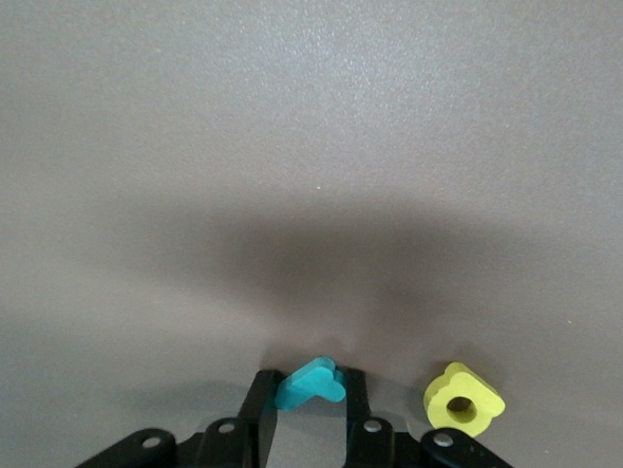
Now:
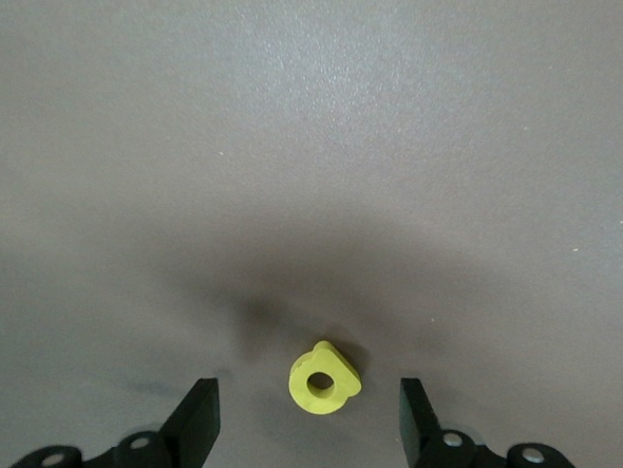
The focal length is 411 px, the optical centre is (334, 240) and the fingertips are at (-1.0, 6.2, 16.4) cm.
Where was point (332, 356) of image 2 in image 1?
[469, 378]
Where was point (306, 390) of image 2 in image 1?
[447, 417]
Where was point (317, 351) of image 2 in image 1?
[452, 375]
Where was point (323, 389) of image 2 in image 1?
[464, 414]
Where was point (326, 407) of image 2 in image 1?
[471, 432]
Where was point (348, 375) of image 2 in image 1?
[489, 395]
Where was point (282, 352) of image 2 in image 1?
[411, 380]
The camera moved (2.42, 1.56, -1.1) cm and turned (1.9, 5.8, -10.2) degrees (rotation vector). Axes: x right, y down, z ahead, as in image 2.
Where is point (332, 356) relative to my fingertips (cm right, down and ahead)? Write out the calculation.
Same point in image 1: (469, 378)
Lens distortion: small
Without the rotation = (469, 378) rotated by (-1.9, -5.8, 10.2) degrees = (399, 408)
Parallax in x = 399 - 332 = 67 px
Pixels from centre = 399 - 334 = 65 px
Depth = (focal length × move right - pixels from centre × move ahead) / parallax = (411 × 2.42 - 65 × (-1.1)) / 67 = (994.62 - (-71.5)) / 67 = 1066.12 / 67 = 15.9 cm
Right of the camera = (x - centre x) × depth / focal length = (332 - 334) × 15.9 / 411 = -0.1 cm
Down from the camera = (y - centre y) × depth / focal length = (356 - 240) × 15.9 / 411 = 4.5 cm
From the fingertips = (right, down, depth) - fingertips = (-0.1, 4.5, 15.9) - (-1.0, 6.2, 16.4) = (0.9, -1.7, -0.5) cm
If I closed now, would that point be between the fingertips? maybe
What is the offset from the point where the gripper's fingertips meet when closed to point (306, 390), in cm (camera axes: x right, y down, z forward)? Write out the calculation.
Same point in image 1: (447, 417)
Lens distortion: small
Without the rotation = (447, 417) rotated by (-1.9, -5.8, 10.2) degrees = (371, 443)
Parallax in x = 371 - 306 = 65 px
Pixels from centre = 371 - 334 = 37 px
Depth = (focal length × move right - pixels from centre × move ahead) / parallax = (411 × 2.42 - 37 × (-1.1)) / 65 = (994.62 - (-40.7)) / 65 = 1035.32 / 65 = 15.9 cm
Right of the camera = (x - centre x) × depth / focal length = (306 - 334) × 15.9 / 411 = -1.1 cm
Down from the camera = (y - centre y) × depth / focal length = (390 - 240) × 15.9 / 411 = 5.8 cm
From the fingertips = (right, down, depth) - fingertips = (-1.1, 5.8, 15.9) - (-1.0, 6.2, 16.4) = (-0.1, -0.4, -0.5) cm
If I closed now, would that point be between the fingertips? yes
